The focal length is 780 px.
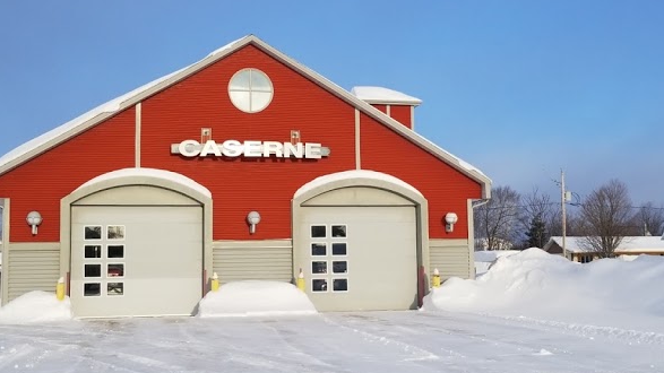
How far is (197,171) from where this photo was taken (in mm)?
21158

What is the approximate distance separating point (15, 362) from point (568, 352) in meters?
7.91

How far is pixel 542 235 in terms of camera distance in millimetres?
70127

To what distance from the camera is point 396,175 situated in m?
22.4

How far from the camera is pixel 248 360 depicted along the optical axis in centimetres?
1110

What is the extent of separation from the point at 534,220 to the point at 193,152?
175 ft

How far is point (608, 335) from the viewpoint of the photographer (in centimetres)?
1330

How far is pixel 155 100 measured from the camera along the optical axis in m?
21.2

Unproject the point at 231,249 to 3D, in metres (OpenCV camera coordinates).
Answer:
(-2.71, 1.69, 21.04)

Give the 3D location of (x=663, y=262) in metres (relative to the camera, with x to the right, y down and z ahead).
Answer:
(8.60, 1.98, 20.12)

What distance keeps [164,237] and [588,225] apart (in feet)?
180

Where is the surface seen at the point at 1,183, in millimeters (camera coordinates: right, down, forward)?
(-8472, -72, 20123)

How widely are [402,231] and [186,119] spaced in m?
6.81

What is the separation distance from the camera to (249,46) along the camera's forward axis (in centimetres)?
2200

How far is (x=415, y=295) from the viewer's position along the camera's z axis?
2216 cm

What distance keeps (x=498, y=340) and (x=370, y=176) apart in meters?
9.55

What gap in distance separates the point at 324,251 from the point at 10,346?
10.2m

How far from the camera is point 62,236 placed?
20019 mm
